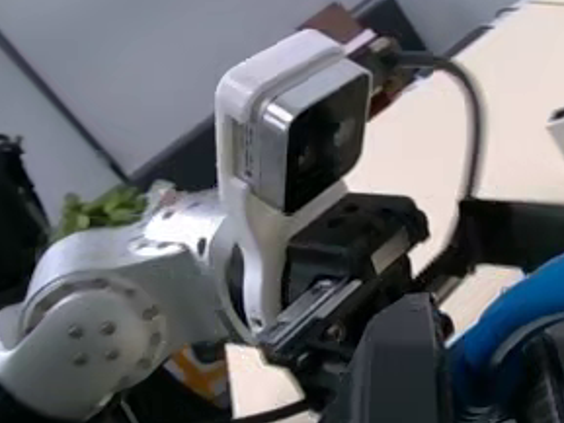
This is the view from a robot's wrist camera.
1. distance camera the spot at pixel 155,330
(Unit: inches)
12.0 inches
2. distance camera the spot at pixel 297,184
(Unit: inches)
9.6 inches
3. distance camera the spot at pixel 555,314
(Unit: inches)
2.6 inches
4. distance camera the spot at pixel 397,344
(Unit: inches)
3.1 inches
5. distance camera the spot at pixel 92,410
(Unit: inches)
12.4 inches
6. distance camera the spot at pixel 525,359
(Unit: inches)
3.0 inches
